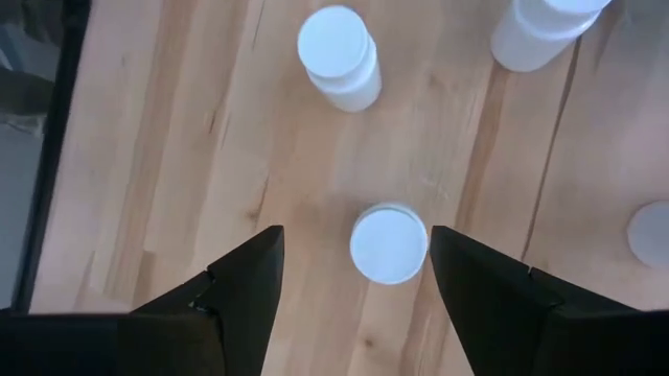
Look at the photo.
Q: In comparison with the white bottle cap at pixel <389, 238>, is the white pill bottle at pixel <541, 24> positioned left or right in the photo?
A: right
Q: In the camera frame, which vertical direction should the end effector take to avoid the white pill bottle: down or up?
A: down
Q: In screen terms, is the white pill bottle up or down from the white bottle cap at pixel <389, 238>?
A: up
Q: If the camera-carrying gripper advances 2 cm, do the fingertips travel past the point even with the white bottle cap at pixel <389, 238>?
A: no
